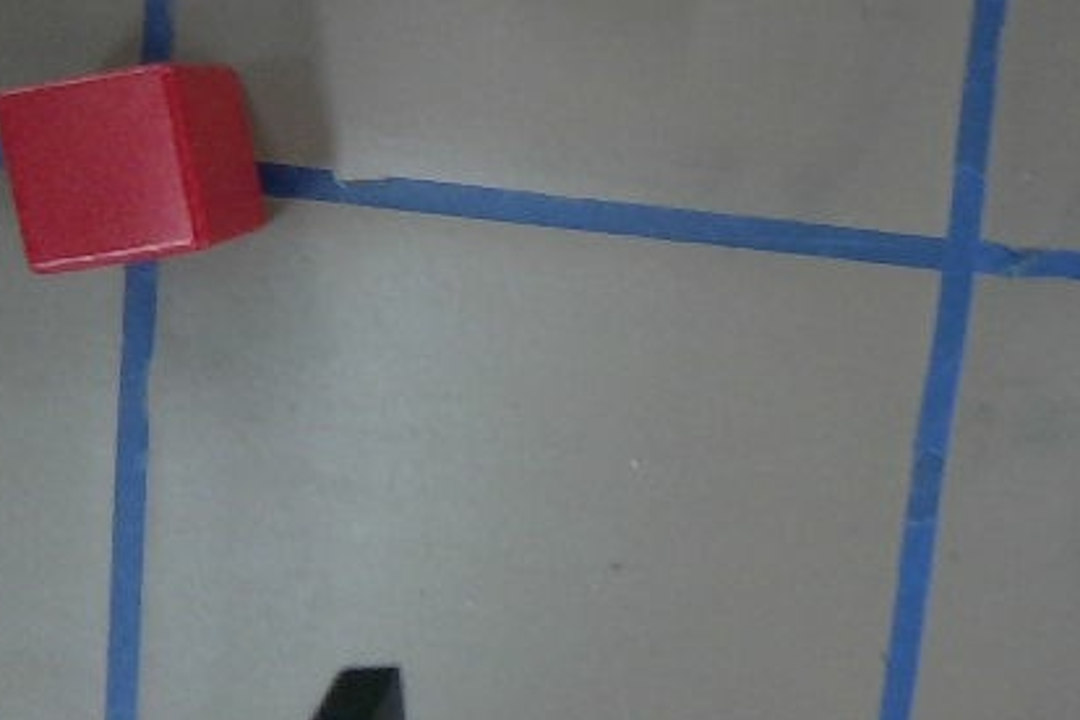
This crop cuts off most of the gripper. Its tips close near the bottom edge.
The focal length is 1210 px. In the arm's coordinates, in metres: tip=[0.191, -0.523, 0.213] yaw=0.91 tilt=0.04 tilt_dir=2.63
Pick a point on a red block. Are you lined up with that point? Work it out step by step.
Red block: pixel (129, 160)
Going straight down, the gripper lands at: (720, 386)
Error right in the picture ≈ -0.153 m
Error up in the picture ≈ 0.073 m
Picture right, in the arm's axes = (cos(yaw), sin(yaw)) = (cos(0.91), sin(0.91)) = (0.614, 0.790)
Picture up, in the arm's axes = (-sin(yaw), cos(yaw)) = (-0.790, 0.614)
Move = error right × picture right + error up × picture up = -0.153 × (0.614, 0.790) + 0.073 × (-0.790, 0.614) = (-0.152, -0.076) m
Goal = tip + move = (0.191, -0.523) + (-0.152, -0.076) = (0.039, -0.599) m
Distance to move = √((-0.152)² + (-0.076)²) = 0.170 m
Lined up (within 0.02 m)? 0.170 ≥ 0.02, so no
